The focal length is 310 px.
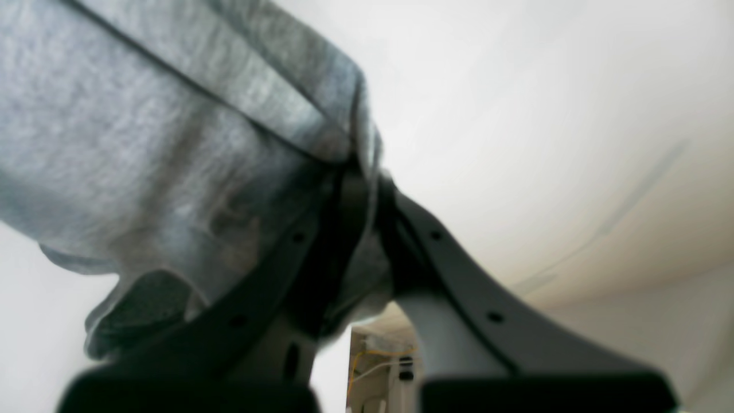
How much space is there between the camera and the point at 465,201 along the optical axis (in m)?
0.76

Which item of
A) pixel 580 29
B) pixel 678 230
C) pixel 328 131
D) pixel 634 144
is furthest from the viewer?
pixel 678 230

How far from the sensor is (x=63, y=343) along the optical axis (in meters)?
0.38

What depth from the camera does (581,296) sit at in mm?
1251

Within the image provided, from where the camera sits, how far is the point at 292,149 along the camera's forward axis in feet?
0.39

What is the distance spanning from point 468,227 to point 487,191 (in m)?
0.14

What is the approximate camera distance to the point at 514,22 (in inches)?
17.87

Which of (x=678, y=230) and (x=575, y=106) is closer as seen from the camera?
(x=575, y=106)

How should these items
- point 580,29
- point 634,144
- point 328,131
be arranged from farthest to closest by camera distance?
point 634,144 → point 580,29 → point 328,131

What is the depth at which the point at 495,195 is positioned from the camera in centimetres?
74.6

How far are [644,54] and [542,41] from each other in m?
0.18

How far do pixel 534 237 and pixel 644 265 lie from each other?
506 mm

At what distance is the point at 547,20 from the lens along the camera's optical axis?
45.3 centimetres

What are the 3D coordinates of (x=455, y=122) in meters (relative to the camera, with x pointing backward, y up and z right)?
(-0.578, 0.156, 0.161)

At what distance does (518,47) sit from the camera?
1.580 ft

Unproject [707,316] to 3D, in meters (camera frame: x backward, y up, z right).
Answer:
(-1.089, -0.389, 1.202)

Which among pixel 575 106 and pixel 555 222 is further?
pixel 555 222

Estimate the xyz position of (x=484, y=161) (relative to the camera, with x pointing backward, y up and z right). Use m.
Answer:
(-0.658, 0.095, 0.244)

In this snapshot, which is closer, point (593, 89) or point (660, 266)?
point (593, 89)

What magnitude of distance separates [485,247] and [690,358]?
901 mm

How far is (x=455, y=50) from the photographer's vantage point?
1.557 feet

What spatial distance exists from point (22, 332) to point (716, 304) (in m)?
1.80

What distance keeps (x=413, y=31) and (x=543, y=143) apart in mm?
361
